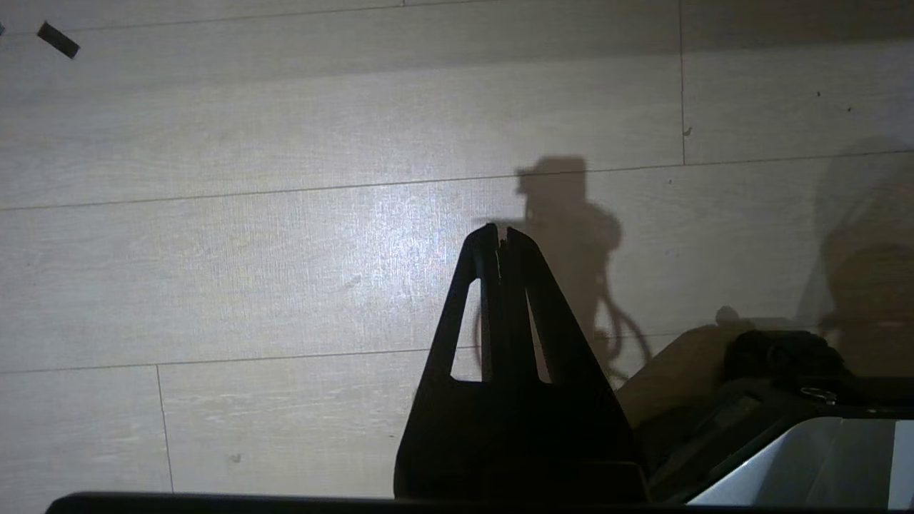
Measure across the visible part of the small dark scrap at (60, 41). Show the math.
Real span ≈ 4.8 cm
Opposite edges: (40, 27), (76, 53)
Apparent span = √((76 - 40)² + (53 - 27)²) = 44 px
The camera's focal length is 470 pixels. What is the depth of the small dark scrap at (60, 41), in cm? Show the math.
Depth = focal length × real span / apparent span = 470 × 4.8 / 44 = 51.3 cm
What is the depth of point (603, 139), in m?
0.536
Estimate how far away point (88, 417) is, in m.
0.579
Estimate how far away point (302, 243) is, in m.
0.552
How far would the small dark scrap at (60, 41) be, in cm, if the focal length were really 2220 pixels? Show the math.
Depth = focal length × real span / apparent span = 2220 × 4.8 / 44 = 242.2 cm
